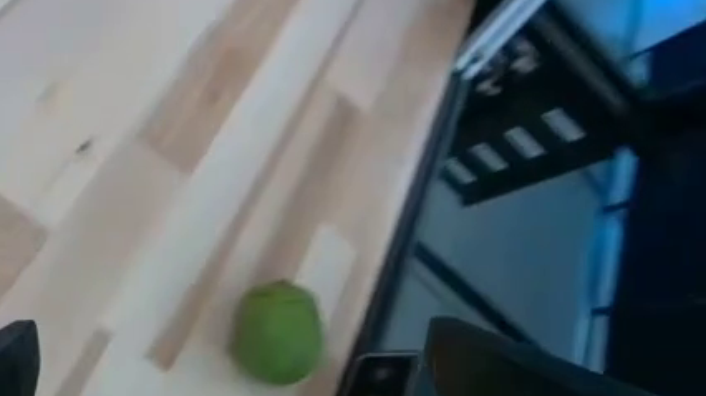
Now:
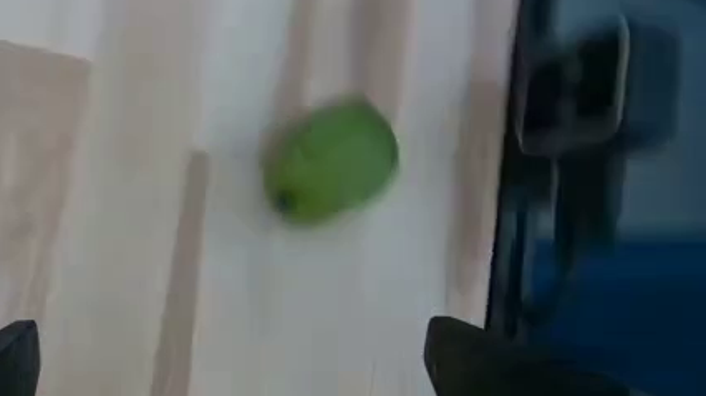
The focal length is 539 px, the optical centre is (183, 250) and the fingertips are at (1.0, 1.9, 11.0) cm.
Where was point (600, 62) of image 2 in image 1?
[399, 377]
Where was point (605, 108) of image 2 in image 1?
out of view
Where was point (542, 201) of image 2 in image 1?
out of view
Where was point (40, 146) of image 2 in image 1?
out of view
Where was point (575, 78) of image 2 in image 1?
[383, 380]
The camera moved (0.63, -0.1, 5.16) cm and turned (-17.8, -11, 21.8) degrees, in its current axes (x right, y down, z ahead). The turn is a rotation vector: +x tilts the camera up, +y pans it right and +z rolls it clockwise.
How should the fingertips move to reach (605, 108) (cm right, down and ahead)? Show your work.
Same point in image 1: out of view, so can't triangulate
Depth ≈ 19.8 cm
Right of the camera ≈ 15.7 cm
Down from the camera ≈ -5.3 cm
From the fingertips = (right, down, depth) − fingertips = (15.7, -5.3, 19.8) − (1.0, 1.9, 11.0) = (14.7, -7.2, 8.8) cm
Would the fingertips close on that exact spot? no
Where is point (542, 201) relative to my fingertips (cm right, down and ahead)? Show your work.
Same point in image 1: out of view, so can't triangulate
Depth ≈ 23.2 cm
Right of the camera ≈ 15.6 cm
Down from the camera ≈ -2.2 cm
From the fingertips = (right, down, depth) − fingertips = (15.6, -2.2, 23.2) − (1.0, 1.9, 11.0) = (14.6, -4.1, 12.2) cm
Would the fingertips close on that exact spot? no
